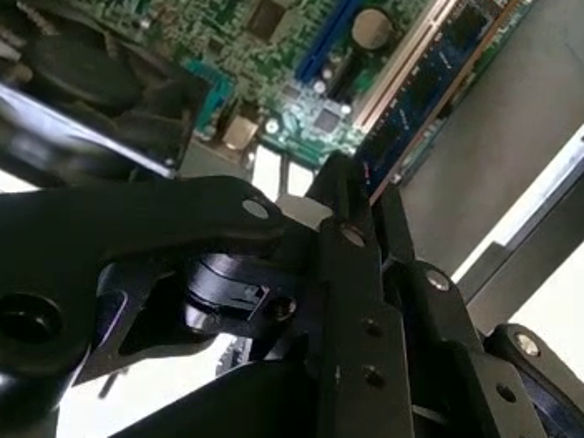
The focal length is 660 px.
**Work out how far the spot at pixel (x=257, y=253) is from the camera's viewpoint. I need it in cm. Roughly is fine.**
11

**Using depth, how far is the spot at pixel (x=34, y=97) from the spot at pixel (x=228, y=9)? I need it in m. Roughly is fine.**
0.15

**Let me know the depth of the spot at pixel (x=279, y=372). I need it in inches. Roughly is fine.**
4

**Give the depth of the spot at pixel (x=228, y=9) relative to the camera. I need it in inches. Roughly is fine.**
13

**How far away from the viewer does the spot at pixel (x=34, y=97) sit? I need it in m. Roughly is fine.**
0.21

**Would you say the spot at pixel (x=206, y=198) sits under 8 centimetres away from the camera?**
No.

